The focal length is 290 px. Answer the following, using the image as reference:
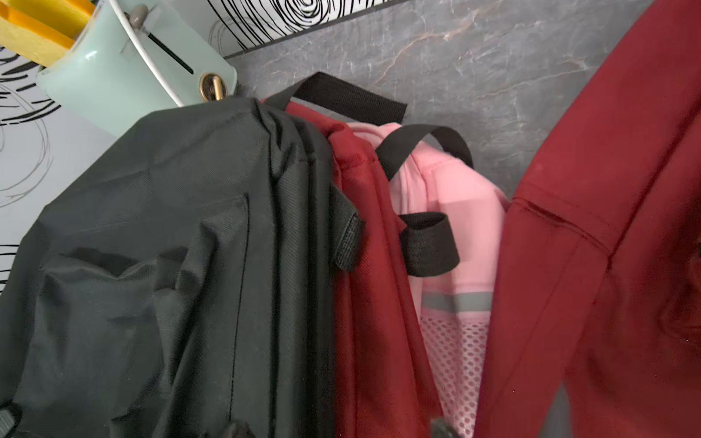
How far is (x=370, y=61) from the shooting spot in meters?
0.335

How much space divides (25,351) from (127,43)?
290 mm

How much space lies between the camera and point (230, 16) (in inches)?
19.29

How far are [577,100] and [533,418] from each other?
16.1cm

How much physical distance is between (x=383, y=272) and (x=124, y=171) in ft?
0.736

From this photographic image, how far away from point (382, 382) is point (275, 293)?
0.204 feet

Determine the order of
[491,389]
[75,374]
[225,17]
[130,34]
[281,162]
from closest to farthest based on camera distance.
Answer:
[491,389] < [281,162] < [75,374] < [130,34] < [225,17]

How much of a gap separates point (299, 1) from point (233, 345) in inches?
17.93

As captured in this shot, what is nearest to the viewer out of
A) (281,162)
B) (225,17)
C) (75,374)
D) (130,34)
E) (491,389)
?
(491,389)

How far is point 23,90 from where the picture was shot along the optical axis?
1.658 feet

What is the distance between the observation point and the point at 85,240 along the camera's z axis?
0.243 m

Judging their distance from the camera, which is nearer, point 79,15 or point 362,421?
point 362,421

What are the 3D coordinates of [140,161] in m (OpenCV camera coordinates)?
(-0.164, -0.041, 0.226)

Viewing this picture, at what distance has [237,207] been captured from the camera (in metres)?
0.169

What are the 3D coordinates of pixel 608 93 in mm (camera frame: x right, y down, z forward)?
(140, -63, 168)

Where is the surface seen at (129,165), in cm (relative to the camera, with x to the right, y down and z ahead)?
(-17.7, -3.9, 23.1)

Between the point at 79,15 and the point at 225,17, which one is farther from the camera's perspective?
the point at 225,17

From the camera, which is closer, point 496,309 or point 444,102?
point 496,309

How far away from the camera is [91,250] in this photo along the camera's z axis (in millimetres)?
237

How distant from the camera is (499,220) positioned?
17.0cm

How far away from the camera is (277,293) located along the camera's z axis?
13.7 centimetres

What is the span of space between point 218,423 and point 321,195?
0.390 feet

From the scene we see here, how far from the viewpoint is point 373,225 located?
0.158 metres
